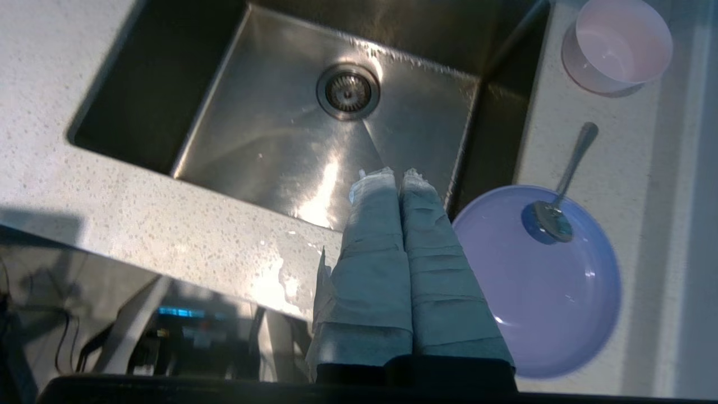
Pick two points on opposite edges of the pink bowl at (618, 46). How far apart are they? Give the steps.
Real size ≈ 12.5 cm
Edges: (562, 46), (672, 46)
Size in the image = 672 - 562 = 110 px
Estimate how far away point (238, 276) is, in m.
0.38
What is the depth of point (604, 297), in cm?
36.8
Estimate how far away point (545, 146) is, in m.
0.43
